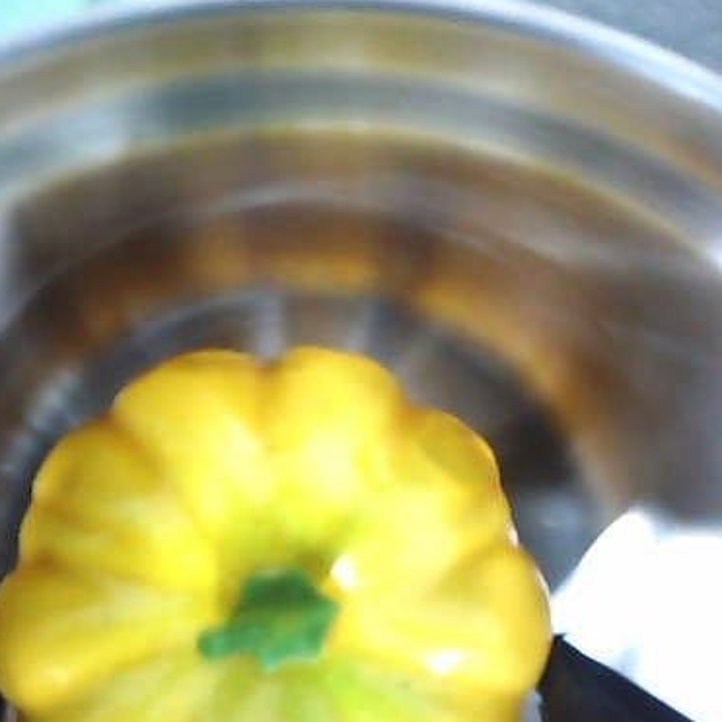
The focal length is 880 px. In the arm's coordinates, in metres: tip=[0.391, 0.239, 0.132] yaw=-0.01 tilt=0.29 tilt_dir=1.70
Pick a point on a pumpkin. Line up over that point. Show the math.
Pumpkin: pixel (269, 621)
Spot straight below the gripper: (277, 669)
Error right in the image ≈ 0.000 m
Error up in the image ≈ 0.014 m
Image right, in the arm's axes = (cos(yaw), sin(yaw)) = (cos(-0.01), sin(-0.01)) = (1.000, -0.010)
Image up, in the arm's axes = (-sin(yaw), cos(yaw)) = (0.010, 1.000)
Move = error right · image right + error up · image up = 0.000 · (1.000, -0.010) + 0.014 · (0.010, 1.000) = (0.000, 0.014) m
Target = tip + move = (0.391, 0.239) + (0.000, 0.014) = (0.391, 0.253) m
Distance to move = √(0.000² + 0.014²) = 0.014 m
Lined up before the move (within 0.02 m)? 0.014 < 0.02, so yes
